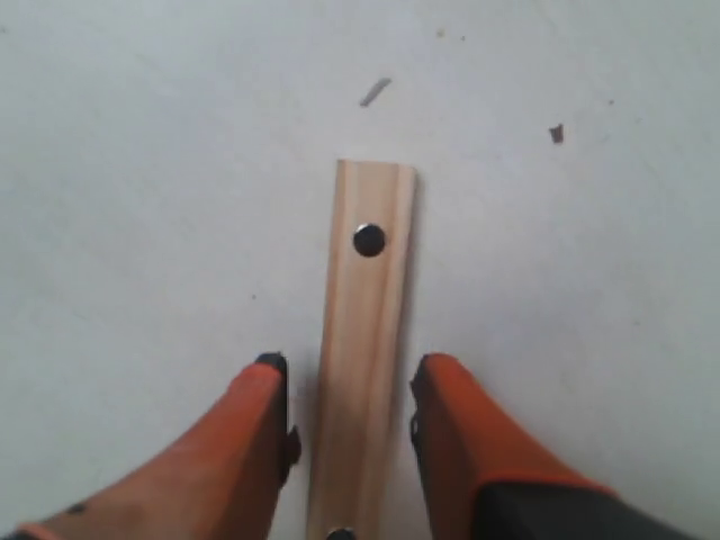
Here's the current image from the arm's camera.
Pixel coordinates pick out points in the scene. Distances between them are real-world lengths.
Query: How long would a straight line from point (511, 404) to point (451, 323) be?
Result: roughly 2.5 cm
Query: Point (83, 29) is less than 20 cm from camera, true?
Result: Yes.
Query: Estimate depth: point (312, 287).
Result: That's 12.8 cm.
